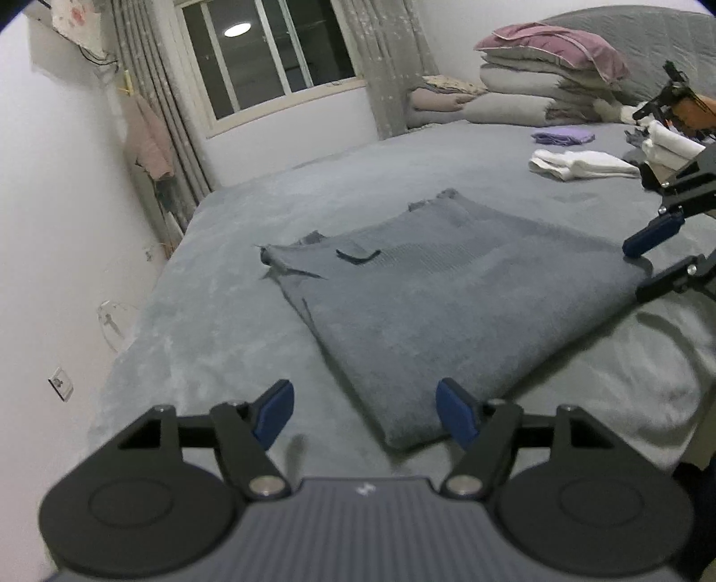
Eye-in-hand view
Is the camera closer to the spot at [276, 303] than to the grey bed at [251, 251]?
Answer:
yep
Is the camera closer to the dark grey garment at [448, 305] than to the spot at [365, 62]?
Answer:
yep
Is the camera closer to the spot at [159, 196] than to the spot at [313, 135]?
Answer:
yep
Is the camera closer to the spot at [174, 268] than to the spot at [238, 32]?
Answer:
yep
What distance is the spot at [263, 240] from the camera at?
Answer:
53.9 cm
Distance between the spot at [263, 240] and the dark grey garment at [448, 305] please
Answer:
41.9 cm
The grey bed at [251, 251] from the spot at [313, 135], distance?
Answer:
225.7 cm
